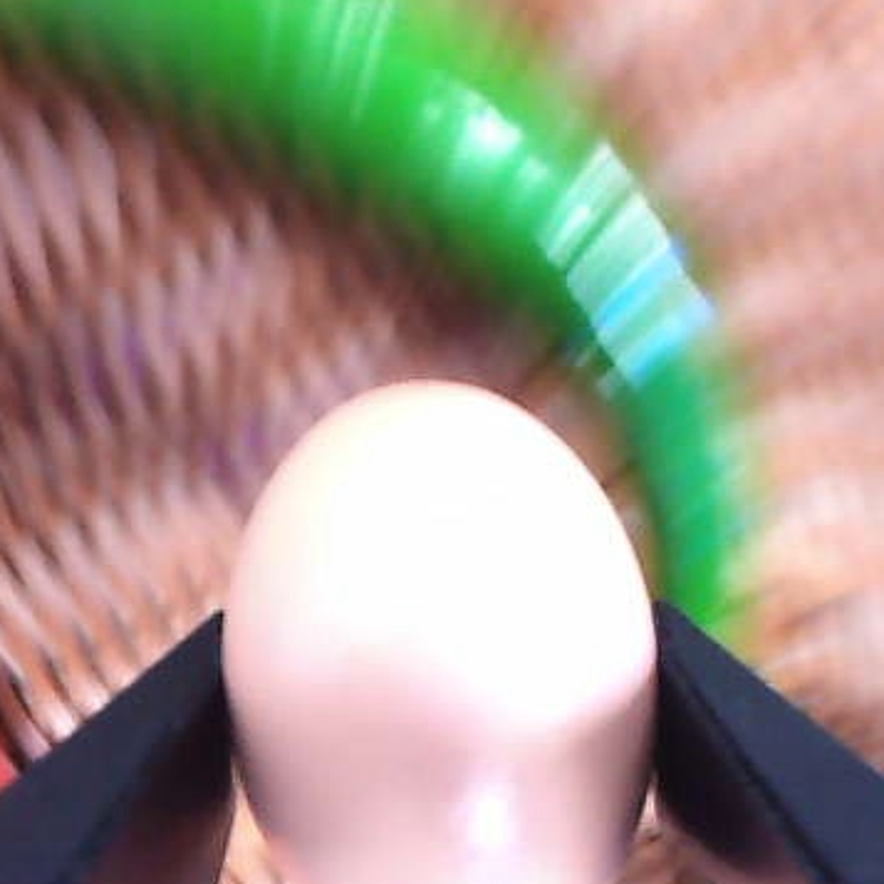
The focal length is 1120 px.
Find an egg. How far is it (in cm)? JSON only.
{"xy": [442, 627], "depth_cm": 9.0}
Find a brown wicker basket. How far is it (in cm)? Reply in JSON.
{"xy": [85, 310], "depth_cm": 15.6}
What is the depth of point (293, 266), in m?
0.160
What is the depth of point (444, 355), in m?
0.166
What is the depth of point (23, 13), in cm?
12.7
